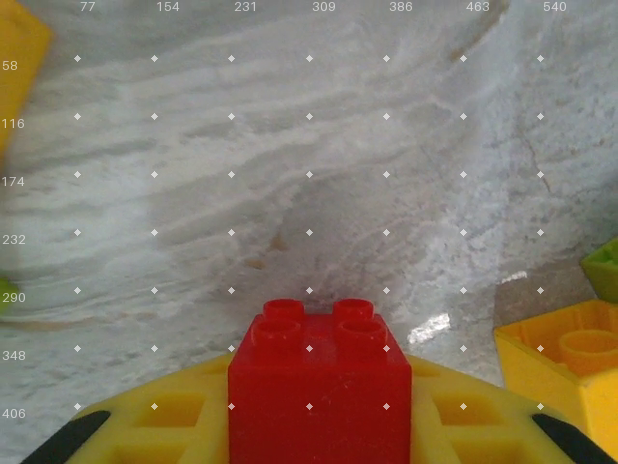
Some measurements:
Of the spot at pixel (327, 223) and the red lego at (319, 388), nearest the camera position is the red lego at (319, 388).
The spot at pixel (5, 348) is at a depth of 9.5 centimeters.
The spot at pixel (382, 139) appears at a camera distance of 9.8 centimeters.
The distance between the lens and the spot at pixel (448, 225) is 10.2 centimeters.
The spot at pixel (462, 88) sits 9.9 centimeters from the camera.
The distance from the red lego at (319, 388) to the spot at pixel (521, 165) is 8.1 centimeters.
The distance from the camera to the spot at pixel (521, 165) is 10.2 centimeters.
